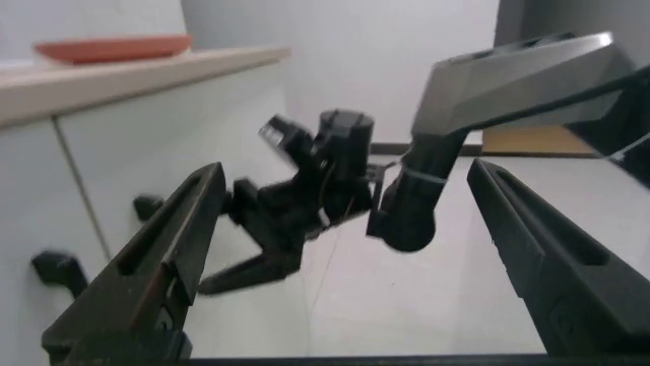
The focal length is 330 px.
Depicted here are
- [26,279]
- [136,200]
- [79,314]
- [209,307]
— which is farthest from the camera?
[209,307]

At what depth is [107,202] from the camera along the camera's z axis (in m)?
0.274

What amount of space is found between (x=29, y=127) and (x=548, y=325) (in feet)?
0.948

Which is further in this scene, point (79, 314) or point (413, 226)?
point (413, 226)

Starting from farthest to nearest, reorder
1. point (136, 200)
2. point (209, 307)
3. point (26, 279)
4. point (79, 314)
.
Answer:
point (209, 307)
point (136, 200)
point (26, 279)
point (79, 314)

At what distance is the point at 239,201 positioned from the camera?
305 mm

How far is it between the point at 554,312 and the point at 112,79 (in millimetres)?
319

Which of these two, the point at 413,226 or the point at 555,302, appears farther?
the point at 413,226

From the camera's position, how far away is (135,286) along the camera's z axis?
0.074 metres

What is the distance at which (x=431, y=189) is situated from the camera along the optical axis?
289 millimetres

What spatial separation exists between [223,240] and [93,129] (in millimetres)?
229

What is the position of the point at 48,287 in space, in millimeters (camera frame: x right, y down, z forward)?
(-196, 71, 233)

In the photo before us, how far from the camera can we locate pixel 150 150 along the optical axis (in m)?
0.321

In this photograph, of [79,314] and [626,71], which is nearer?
[79,314]

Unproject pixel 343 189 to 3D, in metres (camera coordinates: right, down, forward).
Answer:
(0.018, 0.002, 0.313)

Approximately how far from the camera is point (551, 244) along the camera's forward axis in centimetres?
8.3

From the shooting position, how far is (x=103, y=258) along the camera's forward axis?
0.273 m

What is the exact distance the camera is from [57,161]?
233 mm

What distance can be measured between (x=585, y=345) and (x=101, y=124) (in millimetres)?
318

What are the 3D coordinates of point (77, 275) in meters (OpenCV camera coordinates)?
(-0.170, 0.060, 0.226)

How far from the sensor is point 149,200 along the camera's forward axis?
29.6 cm

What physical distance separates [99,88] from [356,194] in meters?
0.232
